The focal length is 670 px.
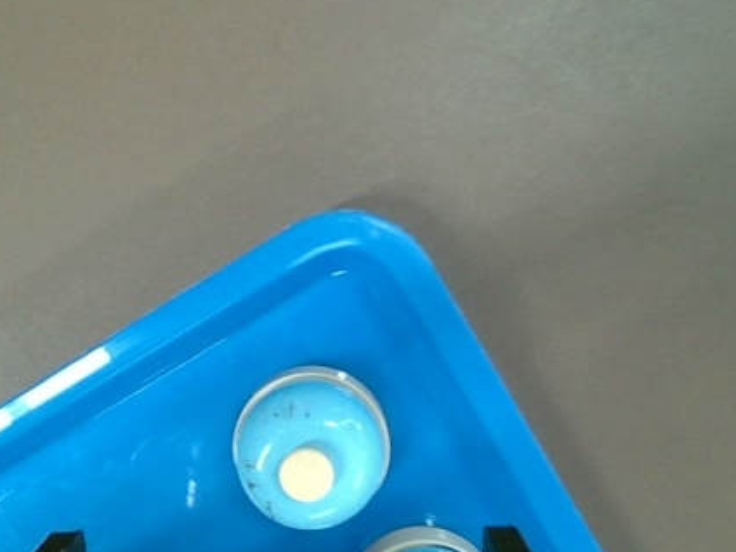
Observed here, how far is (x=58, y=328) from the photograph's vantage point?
0.282 m

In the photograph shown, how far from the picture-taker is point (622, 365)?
287 mm

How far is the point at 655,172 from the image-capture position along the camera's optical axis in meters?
0.282

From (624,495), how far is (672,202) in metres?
0.126

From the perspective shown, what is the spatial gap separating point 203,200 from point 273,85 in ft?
0.182

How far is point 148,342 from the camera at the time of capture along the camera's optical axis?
24.9 centimetres

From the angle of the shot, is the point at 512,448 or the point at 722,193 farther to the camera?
the point at 722,193

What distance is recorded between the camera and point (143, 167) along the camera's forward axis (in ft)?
0.913

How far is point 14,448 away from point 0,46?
168mm

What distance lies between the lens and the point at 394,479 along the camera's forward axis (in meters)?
0.287

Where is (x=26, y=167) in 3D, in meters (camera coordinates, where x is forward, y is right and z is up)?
(0.278, -0.145, 0.046)

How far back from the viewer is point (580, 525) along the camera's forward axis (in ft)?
0.846

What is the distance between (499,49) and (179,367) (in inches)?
7.35

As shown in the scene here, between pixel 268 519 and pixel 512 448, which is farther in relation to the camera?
pixel 268 519

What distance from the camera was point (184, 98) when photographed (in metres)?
0.277

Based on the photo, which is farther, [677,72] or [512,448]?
[677,72]

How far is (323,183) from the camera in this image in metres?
0.280

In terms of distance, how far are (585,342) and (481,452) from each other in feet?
0.208

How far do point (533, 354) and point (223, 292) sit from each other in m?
0.132

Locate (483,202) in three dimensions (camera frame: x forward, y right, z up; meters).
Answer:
(0.281, 0.047, 0.030)

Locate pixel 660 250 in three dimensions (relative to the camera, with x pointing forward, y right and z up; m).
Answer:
(0.284, 0.120, 0.010)
